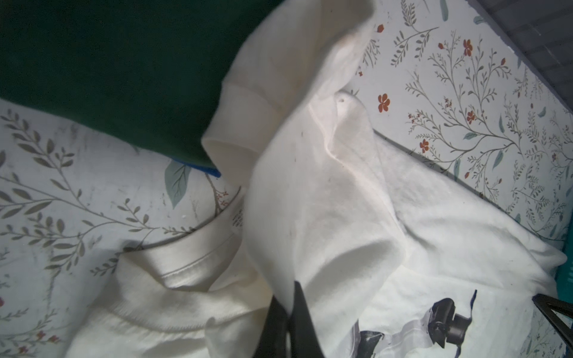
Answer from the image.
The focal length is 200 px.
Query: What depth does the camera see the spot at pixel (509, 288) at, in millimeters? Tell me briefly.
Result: Approximately 327 mm.
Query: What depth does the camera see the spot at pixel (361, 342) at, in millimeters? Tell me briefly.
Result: Approximately 217 mm.
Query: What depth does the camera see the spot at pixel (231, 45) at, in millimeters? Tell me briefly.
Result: Approximately 95 mm.
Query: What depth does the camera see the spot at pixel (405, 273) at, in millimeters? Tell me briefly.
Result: Approximately 231 mm.
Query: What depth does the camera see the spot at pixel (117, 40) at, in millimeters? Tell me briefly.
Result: Approximately 74 mm.
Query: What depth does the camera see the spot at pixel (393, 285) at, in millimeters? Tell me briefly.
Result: Approximately 226 mm.
